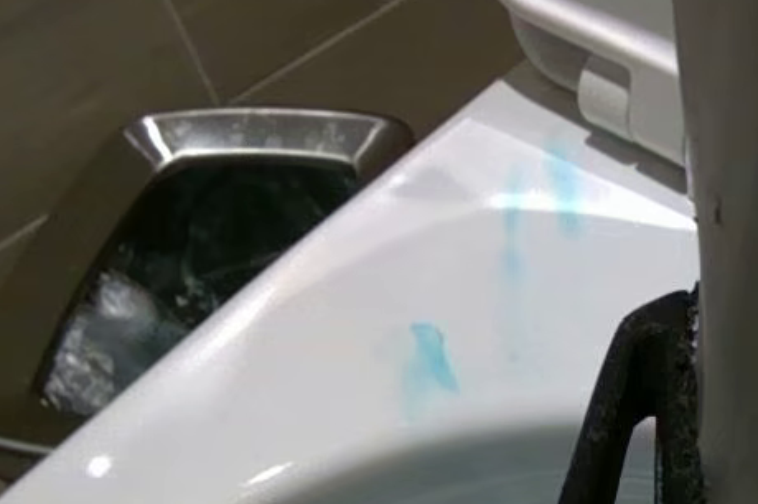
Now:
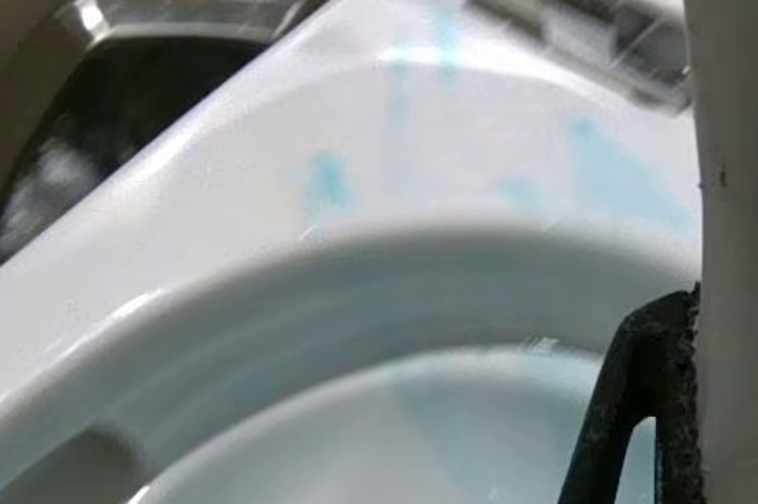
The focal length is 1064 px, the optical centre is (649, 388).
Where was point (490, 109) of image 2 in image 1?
[623, 267]
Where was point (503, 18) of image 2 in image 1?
[634, 158]
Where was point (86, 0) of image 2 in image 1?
[153, 122]
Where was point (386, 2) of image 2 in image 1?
[497, 136]
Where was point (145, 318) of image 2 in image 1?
out of view
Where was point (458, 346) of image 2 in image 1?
out of view
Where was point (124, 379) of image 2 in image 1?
out of view
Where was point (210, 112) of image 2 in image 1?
[294, 269]
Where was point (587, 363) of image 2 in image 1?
out of view
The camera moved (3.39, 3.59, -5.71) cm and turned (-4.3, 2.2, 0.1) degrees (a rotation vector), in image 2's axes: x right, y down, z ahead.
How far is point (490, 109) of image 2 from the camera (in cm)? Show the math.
Match in image 1: (623, 267)
Lens distortion: small
Without the rotation = (623, 267) rotated by (4.3, -2.2, -0.1) degrees = (581, 185)
Shift in x = 581 - 490 = 91 px
Pixels from centre = 581 - 649 = -68 px
Depth = (focal length * move right - pixels from centre * move ahead) / shift = (1064 * 3.39 - (-68) * (-5.71)) / 91 = (3606.96 - 388.28) / 91 = 3218.68 / 91 = 35.4 cm
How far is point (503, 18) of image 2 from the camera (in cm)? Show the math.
Match in image 1: (634, 158)
Lens distortion: small
Without the rotation = (634, 158) rotated by (4.3, -2.2, -0.1) degrees = (592, 73)
Shift in x = 592 - 503 = 89 px
Pixels from centre = 592 - 649 = -57 px
Depth = (focal length * move right - pixels from centre * move ahead) / shift = (1064 * 3.39 - (-57) * (-5.71)) / 89 = (3606.96 - 325.47) / 89 = 3281.49 / 89 = 36.9 cm
